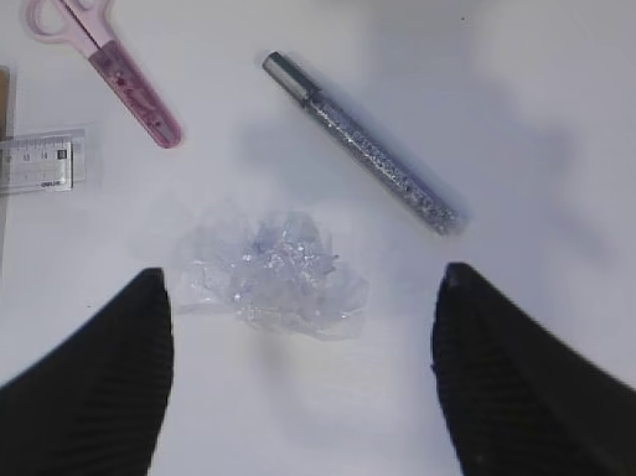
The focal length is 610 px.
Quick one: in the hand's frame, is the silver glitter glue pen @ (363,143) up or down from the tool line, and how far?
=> down by 4.7 centimeters
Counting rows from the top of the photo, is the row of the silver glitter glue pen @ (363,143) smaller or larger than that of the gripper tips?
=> smaller
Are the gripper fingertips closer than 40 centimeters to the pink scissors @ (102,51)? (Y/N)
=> Y
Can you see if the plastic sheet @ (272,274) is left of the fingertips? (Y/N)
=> Y
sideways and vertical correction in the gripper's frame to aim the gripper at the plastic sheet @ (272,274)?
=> left by 1.1 centimeters and down by 11.2 centimeters
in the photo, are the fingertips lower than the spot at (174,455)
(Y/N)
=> N
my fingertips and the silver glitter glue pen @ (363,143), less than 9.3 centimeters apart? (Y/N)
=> N
